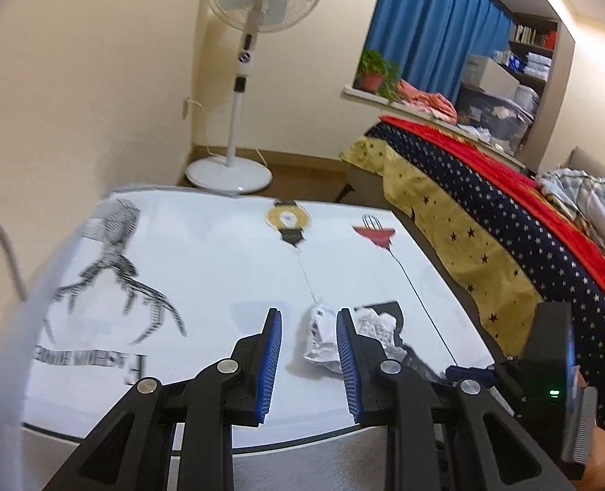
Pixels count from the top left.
Need depth of the spot at <184, 199> from the camera.

33.9 centimeters

Would you say the spot at <362, 391> or the spot at <488, 330> is farther from the camera?

The spot at <488, 330>

how far away is the spot at <176, 261> from the camera in this shot

26.7 centimeters

Tell me which of the spot at <505, 86> and the spot at <287, 232> is more distant from the lens.

The spot at <505, 86>

The spot at <102, 256> is how far from the camera?

24.3 centimeters

I need the actual distance from the spot at <102, 256> to the spot at <505, 86>, not the on-screen one.

283.7 centimeters

